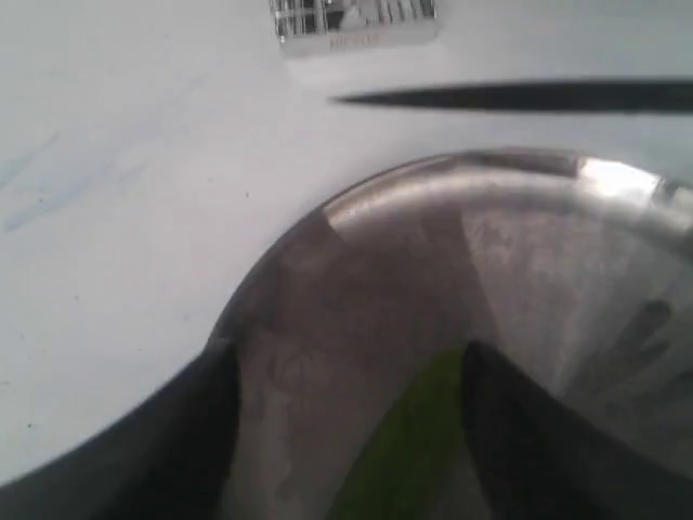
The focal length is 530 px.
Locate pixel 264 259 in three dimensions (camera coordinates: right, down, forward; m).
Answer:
(-0.037, 0.011, 0.245)

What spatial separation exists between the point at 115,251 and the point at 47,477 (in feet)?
0.68

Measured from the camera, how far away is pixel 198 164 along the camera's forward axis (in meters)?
0.29

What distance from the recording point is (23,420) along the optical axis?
0.704 feet

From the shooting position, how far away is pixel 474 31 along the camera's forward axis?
33.0 cm

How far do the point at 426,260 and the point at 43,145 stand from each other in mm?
229

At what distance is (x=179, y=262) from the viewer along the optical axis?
0.25 metres

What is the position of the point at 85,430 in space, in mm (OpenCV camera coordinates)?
(-38, 29, 79)

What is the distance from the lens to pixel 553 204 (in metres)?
0.25

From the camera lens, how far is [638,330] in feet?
0.67

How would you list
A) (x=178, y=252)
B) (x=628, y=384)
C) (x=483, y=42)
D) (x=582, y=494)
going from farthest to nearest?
(x=483, y=42)
(x=178, y=252)
(x=628, y=384)
(x=582, y=494)

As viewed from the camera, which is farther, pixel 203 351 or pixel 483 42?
pixel 483 42

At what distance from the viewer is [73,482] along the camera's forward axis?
6.6 cm

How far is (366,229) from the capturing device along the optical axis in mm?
247

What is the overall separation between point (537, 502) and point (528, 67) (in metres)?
0.27

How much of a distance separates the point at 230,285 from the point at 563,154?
6.81 inches

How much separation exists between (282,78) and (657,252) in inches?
8.67

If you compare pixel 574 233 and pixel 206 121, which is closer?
pixel 574 233

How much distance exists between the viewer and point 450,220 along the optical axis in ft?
0.81

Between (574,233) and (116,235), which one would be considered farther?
(116,235)

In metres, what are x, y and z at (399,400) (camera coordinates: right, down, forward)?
(0.020, 0.062, 0.201)

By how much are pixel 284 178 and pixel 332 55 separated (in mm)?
100

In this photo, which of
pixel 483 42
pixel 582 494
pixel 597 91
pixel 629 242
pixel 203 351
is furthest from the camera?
pixel 483 42
